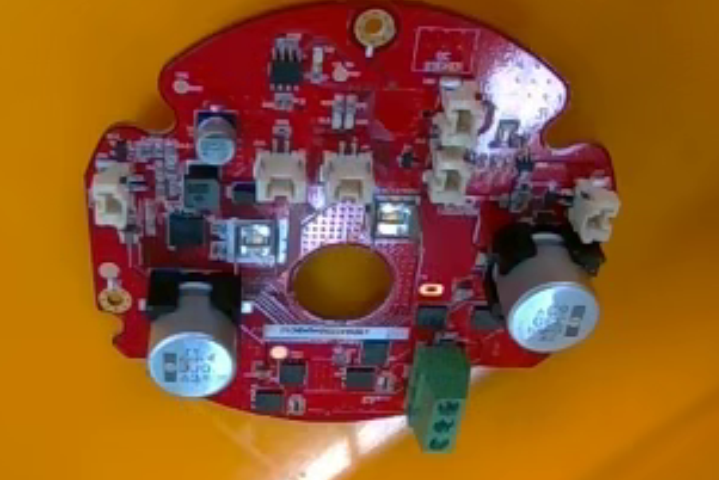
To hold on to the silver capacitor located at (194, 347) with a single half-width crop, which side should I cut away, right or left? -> right
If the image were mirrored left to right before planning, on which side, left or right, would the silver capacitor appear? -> right
